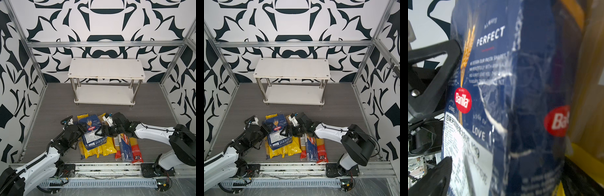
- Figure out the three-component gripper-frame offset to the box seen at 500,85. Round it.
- left by 0 cm; up by 7 cm; back by 1 cm
